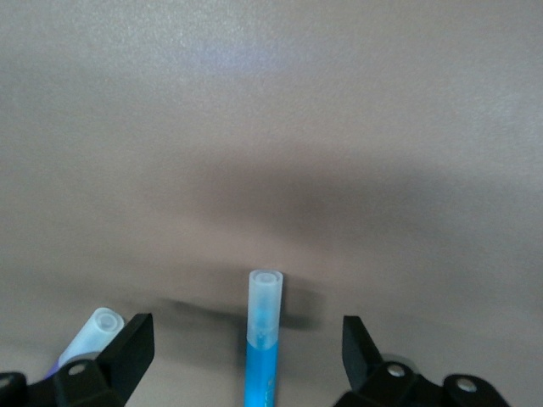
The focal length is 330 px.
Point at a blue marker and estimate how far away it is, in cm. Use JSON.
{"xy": [265, 281], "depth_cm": 15.2}
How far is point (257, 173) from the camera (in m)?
0.144
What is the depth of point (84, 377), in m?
0.102
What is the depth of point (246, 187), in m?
0.146
